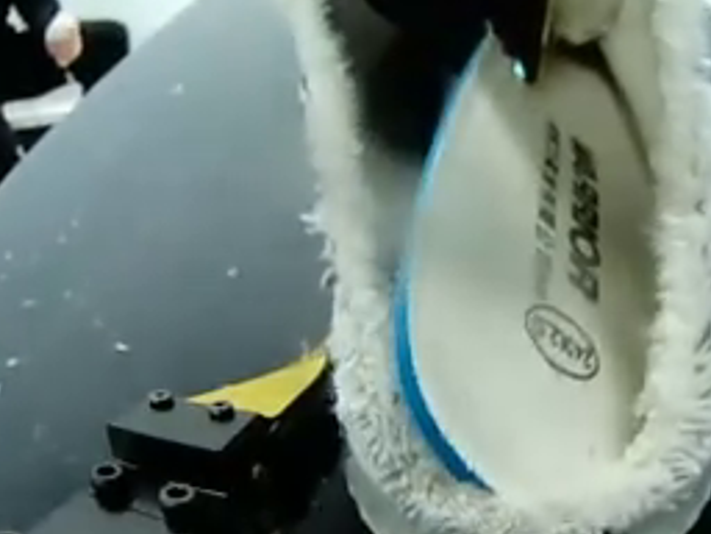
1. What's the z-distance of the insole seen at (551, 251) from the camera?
10.2cm.
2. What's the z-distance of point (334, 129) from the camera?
10.5cm.
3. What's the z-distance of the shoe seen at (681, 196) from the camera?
8.7cm.
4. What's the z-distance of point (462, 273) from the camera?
9.5cm.
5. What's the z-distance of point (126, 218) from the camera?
21.1cm.
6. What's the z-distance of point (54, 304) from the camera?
18.0cm.
